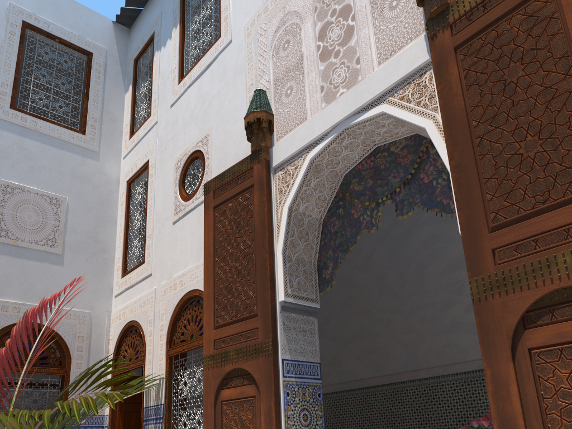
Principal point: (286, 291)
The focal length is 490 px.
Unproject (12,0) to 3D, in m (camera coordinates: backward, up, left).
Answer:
(-4.50, 2.68, 2.52)

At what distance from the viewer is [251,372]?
253cm

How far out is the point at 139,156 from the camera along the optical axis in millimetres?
4474

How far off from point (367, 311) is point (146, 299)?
92.1 inches

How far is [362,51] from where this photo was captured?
240cm

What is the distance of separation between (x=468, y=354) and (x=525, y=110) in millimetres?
2889

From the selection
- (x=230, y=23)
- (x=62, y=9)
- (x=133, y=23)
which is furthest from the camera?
(x=133, y=23)

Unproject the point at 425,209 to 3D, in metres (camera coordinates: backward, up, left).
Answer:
(-4.77, 0.81, -1.36)

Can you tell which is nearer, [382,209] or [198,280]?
[198,280]

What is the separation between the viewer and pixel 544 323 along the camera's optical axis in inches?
58.9

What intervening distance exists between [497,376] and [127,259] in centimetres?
354

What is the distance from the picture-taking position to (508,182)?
1649 millimetres

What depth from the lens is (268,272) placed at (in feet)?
8.46

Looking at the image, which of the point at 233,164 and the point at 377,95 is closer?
the point at 377,95

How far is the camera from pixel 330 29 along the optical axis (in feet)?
8.58

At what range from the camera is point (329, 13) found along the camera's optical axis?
265 cm

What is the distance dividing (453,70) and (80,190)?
3.60 metres

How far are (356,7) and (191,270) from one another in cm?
185

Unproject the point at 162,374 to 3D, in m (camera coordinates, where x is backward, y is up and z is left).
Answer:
(-3.34, -0.56, 0.84)

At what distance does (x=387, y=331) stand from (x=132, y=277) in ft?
8.14

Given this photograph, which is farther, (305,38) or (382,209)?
(382,209)

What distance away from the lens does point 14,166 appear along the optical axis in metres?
4.13

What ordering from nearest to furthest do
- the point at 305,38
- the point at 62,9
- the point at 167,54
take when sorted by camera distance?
the point at 305,38
the point at 167,54
the point at 62,9
